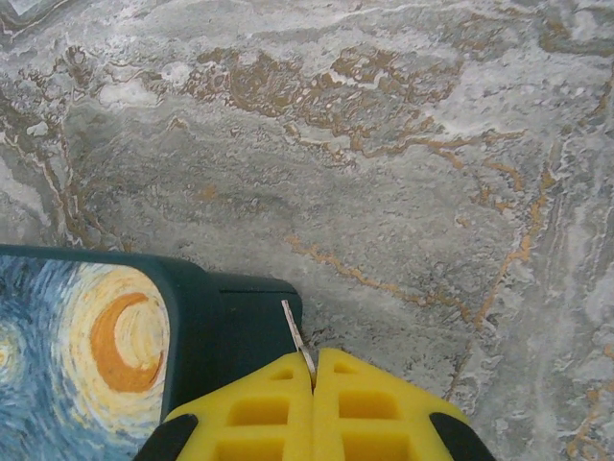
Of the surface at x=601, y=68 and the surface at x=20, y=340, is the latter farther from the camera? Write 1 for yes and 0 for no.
0
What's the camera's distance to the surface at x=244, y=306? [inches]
3.6
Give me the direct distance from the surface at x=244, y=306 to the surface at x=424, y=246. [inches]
2.8
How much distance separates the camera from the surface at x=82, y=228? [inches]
7.3
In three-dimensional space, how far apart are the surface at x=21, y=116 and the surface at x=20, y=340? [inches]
7.1
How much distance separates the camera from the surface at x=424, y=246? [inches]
5.2
